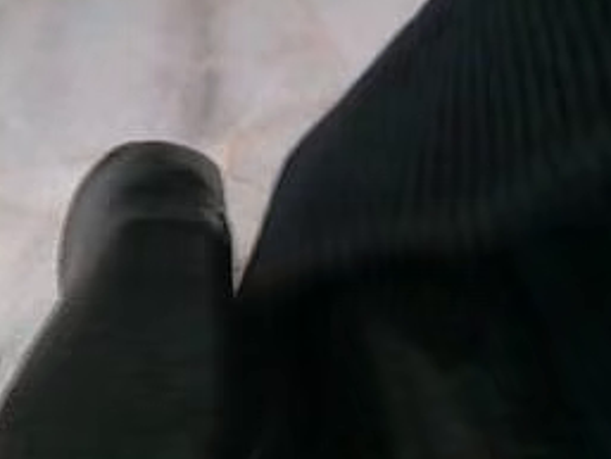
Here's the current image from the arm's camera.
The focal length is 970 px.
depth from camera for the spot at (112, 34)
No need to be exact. 39 inches.
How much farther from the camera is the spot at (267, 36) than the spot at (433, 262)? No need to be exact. 35 inches.
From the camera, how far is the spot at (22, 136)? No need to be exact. 36 inches.
